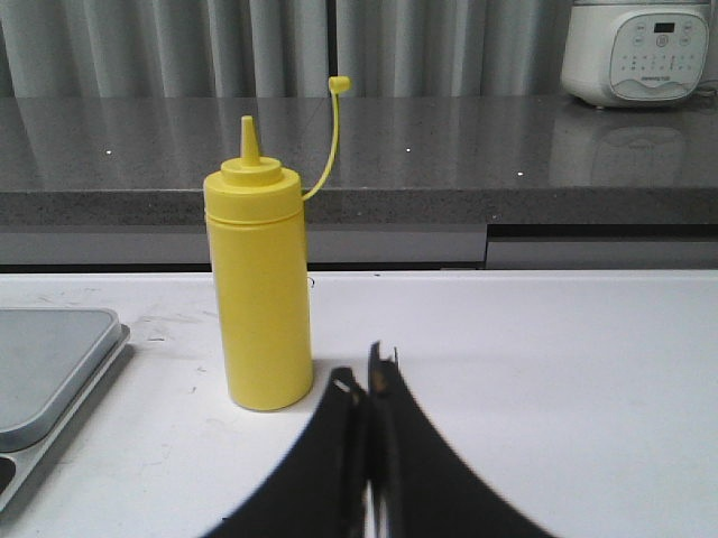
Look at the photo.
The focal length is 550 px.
end effector advance needed to reach the bottle: 219 millimeters
the bottle side relative to gripper (left/right): left
